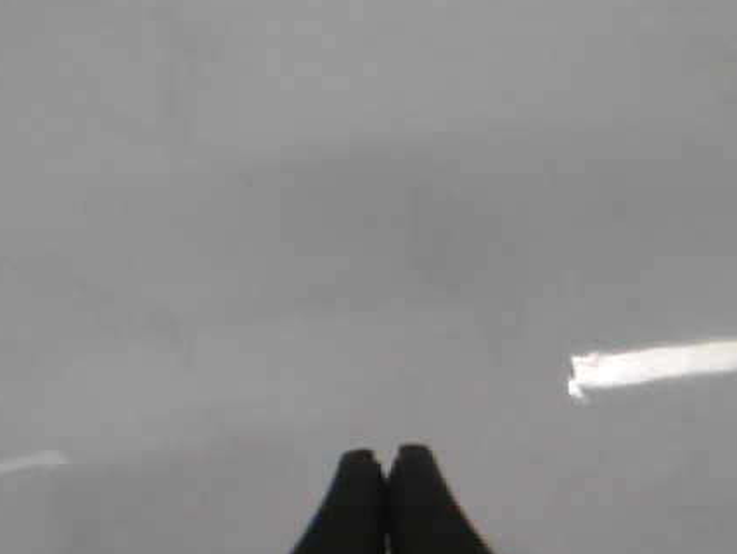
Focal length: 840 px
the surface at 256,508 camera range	194 mm
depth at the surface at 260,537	193 mm
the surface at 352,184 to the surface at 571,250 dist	51 mm
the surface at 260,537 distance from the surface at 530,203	97 mm
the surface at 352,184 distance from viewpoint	191 mm
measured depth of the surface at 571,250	182 mm
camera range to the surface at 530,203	184 mm
